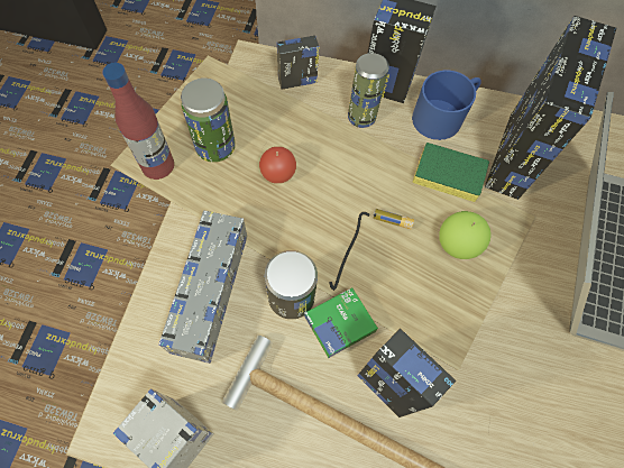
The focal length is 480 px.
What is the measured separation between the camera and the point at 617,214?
0.833 meters

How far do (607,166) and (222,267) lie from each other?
693mm

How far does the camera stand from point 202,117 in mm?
748

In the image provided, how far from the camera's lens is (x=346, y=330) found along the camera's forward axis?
28.23 inches

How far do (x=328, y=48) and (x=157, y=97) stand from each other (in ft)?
3.691

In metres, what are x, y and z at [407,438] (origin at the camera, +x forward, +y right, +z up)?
(0.685, 0.135, -0.291)

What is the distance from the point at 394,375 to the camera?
1.841 feet

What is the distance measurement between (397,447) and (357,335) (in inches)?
6.35

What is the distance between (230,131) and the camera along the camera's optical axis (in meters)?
0.821

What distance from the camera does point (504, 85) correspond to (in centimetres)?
113.3

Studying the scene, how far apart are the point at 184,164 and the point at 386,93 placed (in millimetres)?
397

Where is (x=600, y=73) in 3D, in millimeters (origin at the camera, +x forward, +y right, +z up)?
(686, 385, 214)

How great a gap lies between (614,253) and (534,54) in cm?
46.5

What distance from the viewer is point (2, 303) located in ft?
5.350

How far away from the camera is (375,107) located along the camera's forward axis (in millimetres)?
858

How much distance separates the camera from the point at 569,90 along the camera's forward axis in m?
0.673

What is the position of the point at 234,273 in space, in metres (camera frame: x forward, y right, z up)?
(0.753, -0.124, -0.062)
